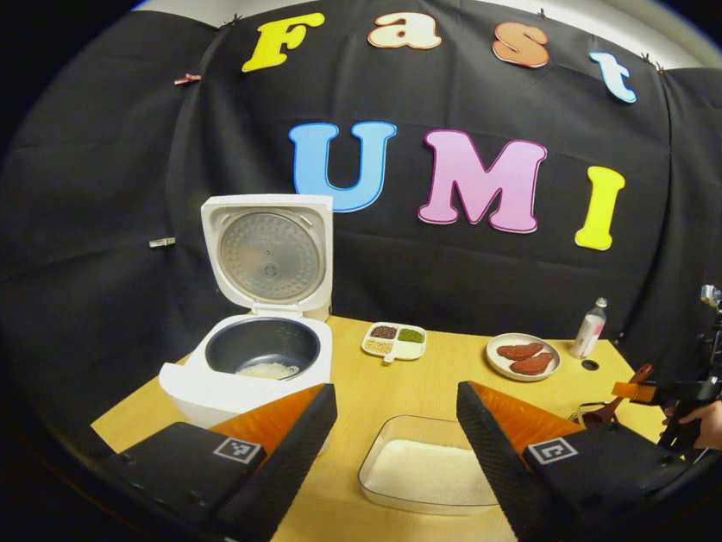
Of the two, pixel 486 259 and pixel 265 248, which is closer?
pixel 265 248

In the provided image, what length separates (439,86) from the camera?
592mm

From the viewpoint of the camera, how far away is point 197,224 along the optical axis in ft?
2.951

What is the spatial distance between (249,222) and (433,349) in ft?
1.805

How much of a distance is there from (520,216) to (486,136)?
275 millimetres

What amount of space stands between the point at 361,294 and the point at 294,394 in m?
0.755

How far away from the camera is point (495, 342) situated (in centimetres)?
65.3

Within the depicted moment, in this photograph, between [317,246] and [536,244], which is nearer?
[317,246]

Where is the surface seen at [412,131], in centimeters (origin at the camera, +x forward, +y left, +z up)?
(66.8, -13.5, 44.0)

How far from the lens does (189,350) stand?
93.7cm

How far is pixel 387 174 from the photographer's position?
0.733m

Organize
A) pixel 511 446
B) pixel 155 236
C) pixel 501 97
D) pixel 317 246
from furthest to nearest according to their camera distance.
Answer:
1. pixel 155 236
2. pixel 501 97
3. pixel 317 246
4. pixel 511 446

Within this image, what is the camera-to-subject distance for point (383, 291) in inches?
33.91

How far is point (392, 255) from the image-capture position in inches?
32.11

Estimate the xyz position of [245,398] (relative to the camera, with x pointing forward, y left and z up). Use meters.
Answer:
(0.271, 0.139, -0.168)

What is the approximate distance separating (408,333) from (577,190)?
0.697 meters

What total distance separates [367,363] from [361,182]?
0.555 metres

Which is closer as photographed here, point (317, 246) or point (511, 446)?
point (511, 446)

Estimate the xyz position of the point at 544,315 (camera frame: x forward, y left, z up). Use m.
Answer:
(0.748, -0.595, -0.174)

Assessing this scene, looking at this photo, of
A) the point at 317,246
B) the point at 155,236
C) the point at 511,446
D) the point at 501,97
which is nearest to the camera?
the point at 511,446

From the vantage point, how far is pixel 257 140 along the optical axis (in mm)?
788

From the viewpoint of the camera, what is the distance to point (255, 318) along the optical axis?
1.697 ft

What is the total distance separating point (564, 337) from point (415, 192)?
0.769 meters
